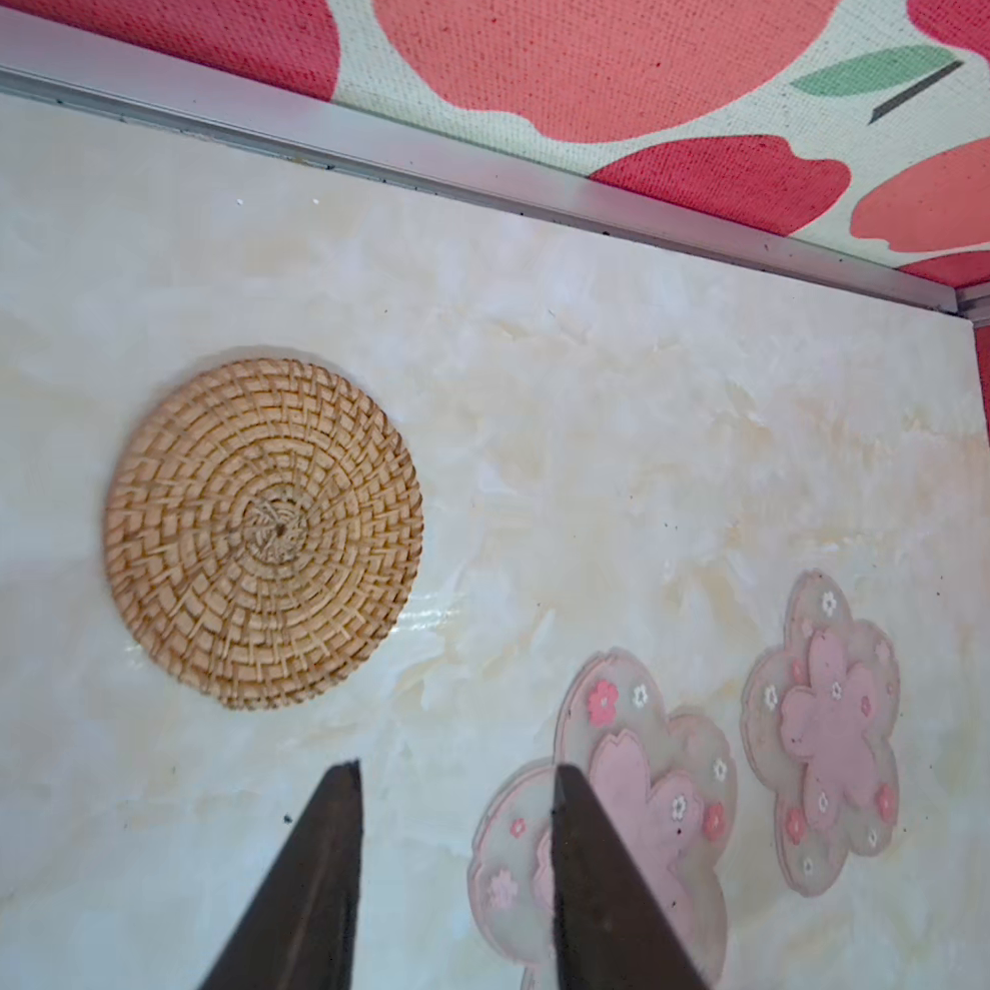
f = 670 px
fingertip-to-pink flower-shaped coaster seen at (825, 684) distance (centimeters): 37.2
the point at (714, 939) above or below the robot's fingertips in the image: below
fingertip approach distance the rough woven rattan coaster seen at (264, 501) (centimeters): 12.8
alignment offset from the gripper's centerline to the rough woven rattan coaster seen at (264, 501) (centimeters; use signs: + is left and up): (6.1, -3.9)
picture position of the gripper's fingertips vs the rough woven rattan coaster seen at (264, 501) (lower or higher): lower
